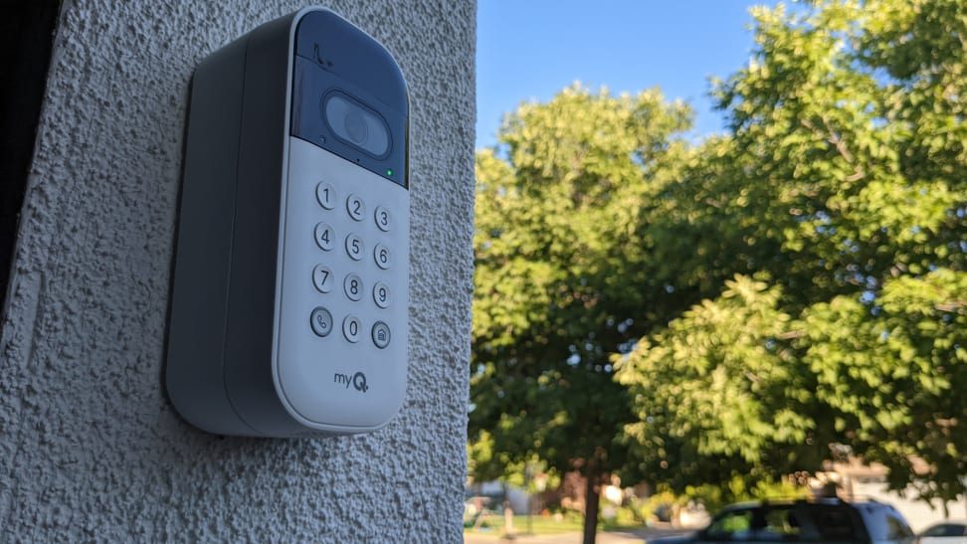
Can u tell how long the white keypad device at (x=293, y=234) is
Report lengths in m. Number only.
0.160

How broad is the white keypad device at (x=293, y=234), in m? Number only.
0.086

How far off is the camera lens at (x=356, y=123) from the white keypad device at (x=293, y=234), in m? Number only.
0.067

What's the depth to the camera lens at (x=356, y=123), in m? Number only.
0.469

